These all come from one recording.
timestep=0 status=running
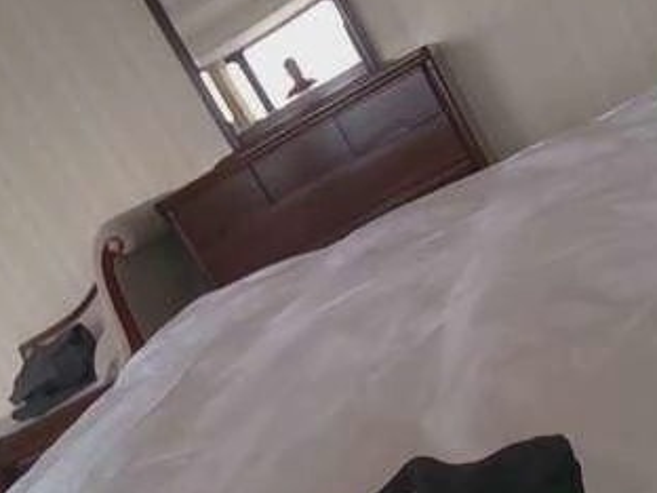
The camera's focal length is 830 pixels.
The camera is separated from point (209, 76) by 11.1 ft.
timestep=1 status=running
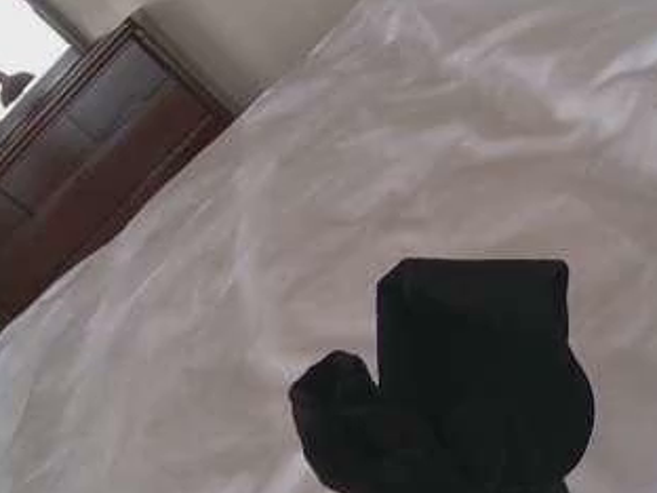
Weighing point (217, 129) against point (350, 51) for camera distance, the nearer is point (350, 51).
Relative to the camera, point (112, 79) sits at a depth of 9.6 ft.
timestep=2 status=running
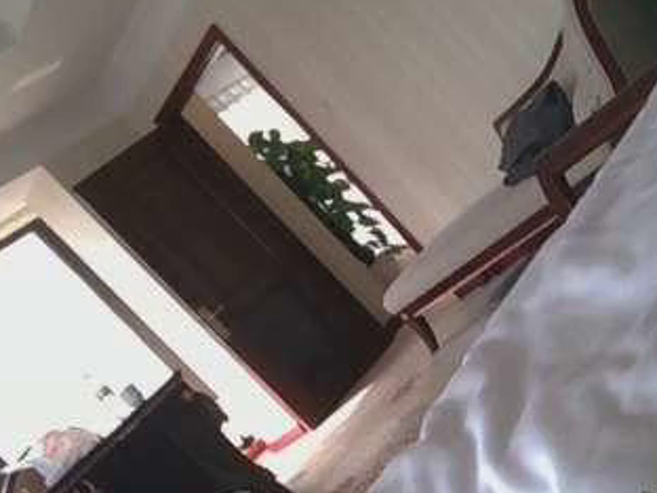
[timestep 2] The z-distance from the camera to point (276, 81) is 15.2 ft.
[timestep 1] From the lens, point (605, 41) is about 1.9 ft away.
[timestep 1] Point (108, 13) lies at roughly 10.9 ft from the camera.
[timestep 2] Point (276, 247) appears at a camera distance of 17.2 ft.
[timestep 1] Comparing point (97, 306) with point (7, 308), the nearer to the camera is point (97, 306).
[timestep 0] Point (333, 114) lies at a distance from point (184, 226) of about 2.3 ft.
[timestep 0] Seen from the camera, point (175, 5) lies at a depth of 11.0 ft.
